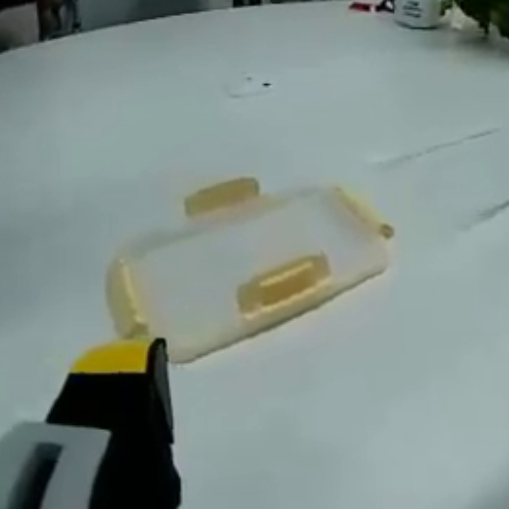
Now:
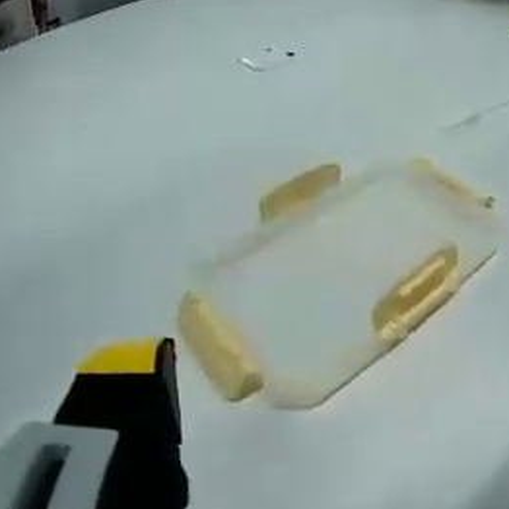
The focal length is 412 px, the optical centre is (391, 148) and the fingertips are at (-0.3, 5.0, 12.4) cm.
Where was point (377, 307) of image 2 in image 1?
[240, 293]
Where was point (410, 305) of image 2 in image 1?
[278, 299]
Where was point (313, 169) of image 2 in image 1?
[233, 180]
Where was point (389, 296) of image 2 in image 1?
[251, 284]
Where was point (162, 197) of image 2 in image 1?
[120, 189]
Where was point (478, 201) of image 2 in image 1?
[375, 227]
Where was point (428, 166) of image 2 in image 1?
[339, 192]
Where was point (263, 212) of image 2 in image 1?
[188, 209]
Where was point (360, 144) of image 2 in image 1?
[292, 168]
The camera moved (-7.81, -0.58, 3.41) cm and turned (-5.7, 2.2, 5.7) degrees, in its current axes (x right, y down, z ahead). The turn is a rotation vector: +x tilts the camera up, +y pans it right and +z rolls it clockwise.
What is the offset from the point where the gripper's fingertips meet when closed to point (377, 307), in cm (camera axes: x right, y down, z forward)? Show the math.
In image 1: (240, 293)
Lens distortion: too large to triangulate
Depth by eye: about 17.7 cm
Right of the camera: about -0.6 cm
Down from the camera: about 7.2 cm
Offset = (right, down, depth) - fingertips = (-0.6, 7.2, 17.7) - (-0.3, 5.0, 12.4) = (-0.3, 2.2, 5.3) cm
If I closed now, would that point be between the fingertips? no
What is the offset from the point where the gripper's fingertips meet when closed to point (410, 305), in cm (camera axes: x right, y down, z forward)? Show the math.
In image 1: (278, 299)
Lens distortion: too large to triangulate
Depth by eye: about 18.8 cm
Right of the camera: about 1.0 cm
Down from the camera: about 7.6 cm
Offset = (right, down, depth) - fingertips = (1.0, 7.6, 18.8) - (-0.3, 5.0, 12.4) = (1.3, 2.6, 6.4) cm
If I closed now, would that point be between the fingertips? no
